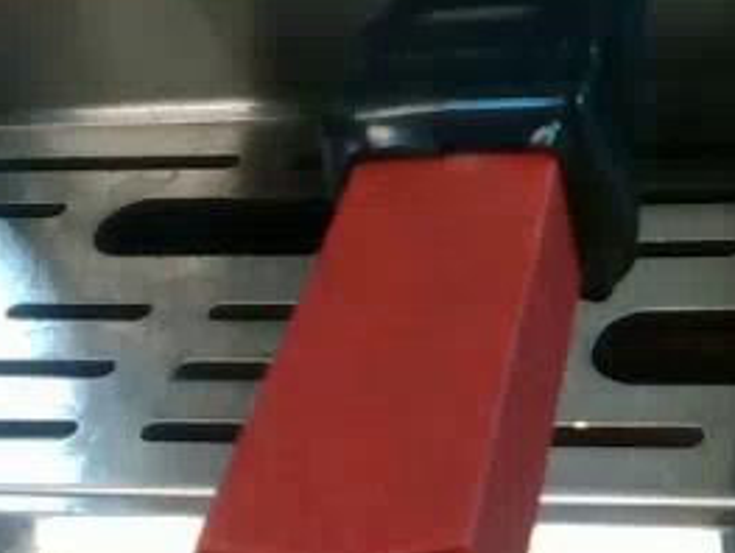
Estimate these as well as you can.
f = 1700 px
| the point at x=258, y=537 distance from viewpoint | 12.2 centimetres |
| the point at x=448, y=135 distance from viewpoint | 15.3 centimetres |
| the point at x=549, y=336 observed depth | 14.2 centimetres |
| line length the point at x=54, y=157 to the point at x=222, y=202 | 4.6 centimetres |
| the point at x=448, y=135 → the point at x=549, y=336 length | 2.3 centimetres |
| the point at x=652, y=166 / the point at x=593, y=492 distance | 8.7 centimetres |
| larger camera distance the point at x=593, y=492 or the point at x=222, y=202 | the point at x=222, y=202 |
